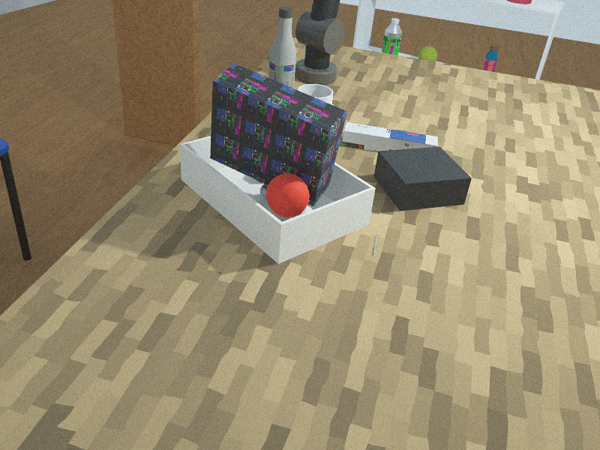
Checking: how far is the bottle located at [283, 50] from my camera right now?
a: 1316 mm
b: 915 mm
a
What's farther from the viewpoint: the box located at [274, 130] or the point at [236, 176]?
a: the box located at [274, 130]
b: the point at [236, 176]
b
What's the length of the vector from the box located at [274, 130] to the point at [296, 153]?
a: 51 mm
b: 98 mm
a
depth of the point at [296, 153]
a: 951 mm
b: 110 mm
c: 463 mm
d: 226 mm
a
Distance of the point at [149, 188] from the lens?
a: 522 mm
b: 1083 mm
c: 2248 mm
b
